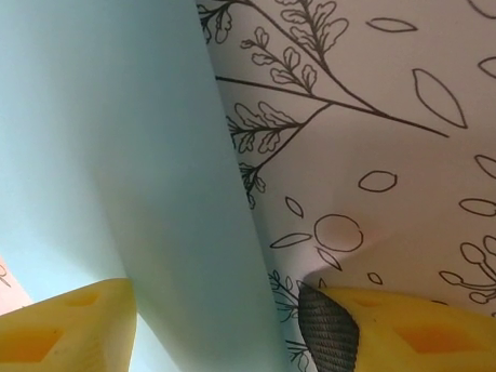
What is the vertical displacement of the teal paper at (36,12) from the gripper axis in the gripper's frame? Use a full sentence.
For the arm to point straight at the teal paper at (36,12), its up/down shift in the gripper's own frame is 5.9 centimeters up.
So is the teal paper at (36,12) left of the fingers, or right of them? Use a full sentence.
With the gripper as reference, the teal paper at (36,12) sits to the left.
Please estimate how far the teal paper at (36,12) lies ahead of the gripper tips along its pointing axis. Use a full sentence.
Along the gripper's pointing direction, the teal paper at (36,12) lies ahead of the fingertips by 1.2 centimeters.
